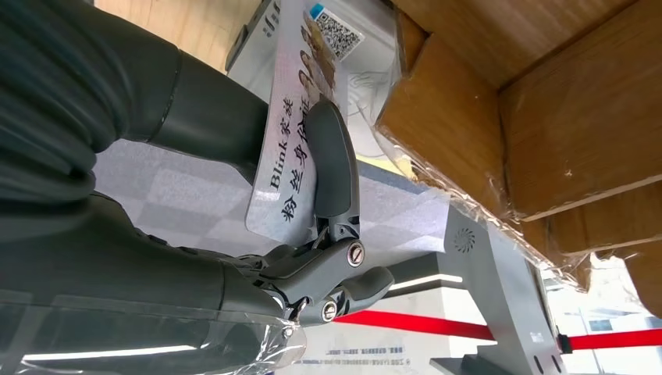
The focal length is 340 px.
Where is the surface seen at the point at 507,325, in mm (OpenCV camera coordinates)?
(557, 419, 1047)

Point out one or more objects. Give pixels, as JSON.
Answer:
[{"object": "white printed ID card", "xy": [296, 124]}, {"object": "pale card reader", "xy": [368, 42]}]

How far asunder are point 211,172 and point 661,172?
1943mm

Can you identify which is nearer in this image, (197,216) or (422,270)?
(197,216)

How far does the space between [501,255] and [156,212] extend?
2.169 m

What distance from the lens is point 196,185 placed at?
2012 millimetres

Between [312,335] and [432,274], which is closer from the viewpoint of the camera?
[432,274]

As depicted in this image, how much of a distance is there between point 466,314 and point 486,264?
2.331m

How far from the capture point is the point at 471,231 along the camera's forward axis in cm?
123.3

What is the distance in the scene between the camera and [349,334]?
13.408 feet

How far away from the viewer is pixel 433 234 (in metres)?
2.834

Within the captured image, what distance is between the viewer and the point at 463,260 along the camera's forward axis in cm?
123.5

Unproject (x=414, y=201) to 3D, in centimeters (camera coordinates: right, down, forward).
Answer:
(55.7, 6.6, 222.0)

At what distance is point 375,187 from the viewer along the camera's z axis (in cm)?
202.5

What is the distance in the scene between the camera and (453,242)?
4.231 ft

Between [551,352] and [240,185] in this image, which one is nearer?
[551,352]

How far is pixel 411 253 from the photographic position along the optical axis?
3.340 metres

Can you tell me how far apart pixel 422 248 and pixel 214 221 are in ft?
6.254
